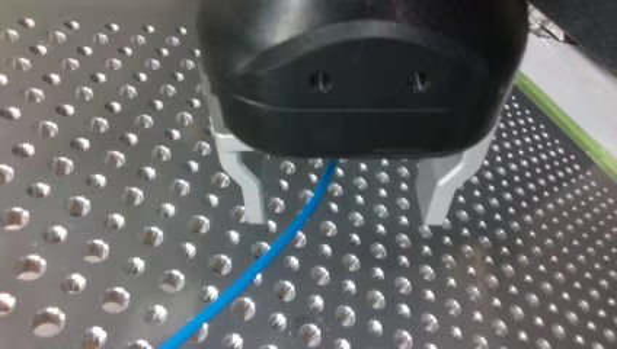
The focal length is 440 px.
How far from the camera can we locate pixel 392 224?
0.777ft

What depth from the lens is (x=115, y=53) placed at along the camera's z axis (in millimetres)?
226

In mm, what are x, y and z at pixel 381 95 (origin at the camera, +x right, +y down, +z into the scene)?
(12, -17, 79)

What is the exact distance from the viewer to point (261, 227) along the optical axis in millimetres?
196

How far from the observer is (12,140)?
0.169 metres

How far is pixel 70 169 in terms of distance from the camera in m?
0.173

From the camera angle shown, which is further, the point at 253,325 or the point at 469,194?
the point at 469,194

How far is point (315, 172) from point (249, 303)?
88mm

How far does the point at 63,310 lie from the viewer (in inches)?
5.50

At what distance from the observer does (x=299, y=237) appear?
0.202m

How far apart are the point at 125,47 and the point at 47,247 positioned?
0.126 metres

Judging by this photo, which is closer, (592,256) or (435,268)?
(435,268)

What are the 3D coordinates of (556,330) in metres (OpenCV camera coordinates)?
(0.132, 0.078, 0.242)

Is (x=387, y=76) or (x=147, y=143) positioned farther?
(x=147, y=143)

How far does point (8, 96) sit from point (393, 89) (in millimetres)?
174

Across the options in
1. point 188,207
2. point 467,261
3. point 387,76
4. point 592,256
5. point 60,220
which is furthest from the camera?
point 592,256

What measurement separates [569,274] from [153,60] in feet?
0.924

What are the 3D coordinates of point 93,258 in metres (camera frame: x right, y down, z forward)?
(-0.077, 0.025, 0.156)

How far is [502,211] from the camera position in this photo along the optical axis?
0.296 metres

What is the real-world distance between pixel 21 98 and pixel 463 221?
0.773 feet

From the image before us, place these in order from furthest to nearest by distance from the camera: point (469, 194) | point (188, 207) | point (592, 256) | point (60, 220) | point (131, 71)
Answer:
point (592, 256) > point (469, 194) > point (131, 71) > point (188, 207) > point (60, 220)

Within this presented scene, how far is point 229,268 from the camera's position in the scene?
176 millimetres
